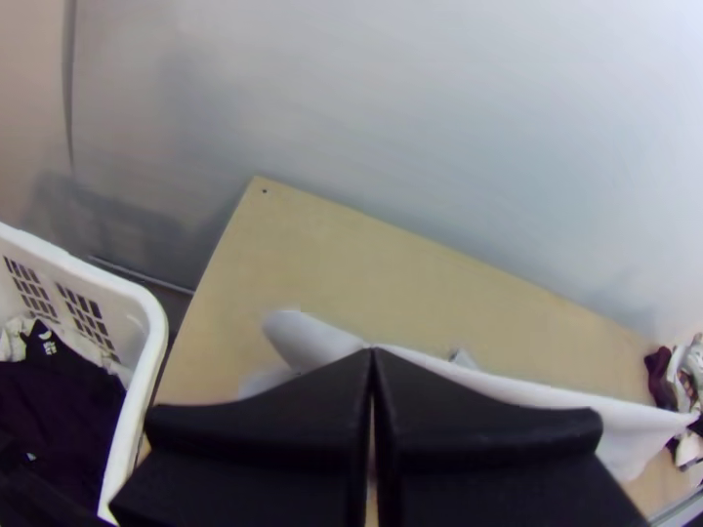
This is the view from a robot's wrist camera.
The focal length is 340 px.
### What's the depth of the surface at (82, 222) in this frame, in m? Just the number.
0.580

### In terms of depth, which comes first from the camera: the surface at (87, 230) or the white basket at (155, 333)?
white basket at (155, 333)

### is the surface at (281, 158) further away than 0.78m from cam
nope

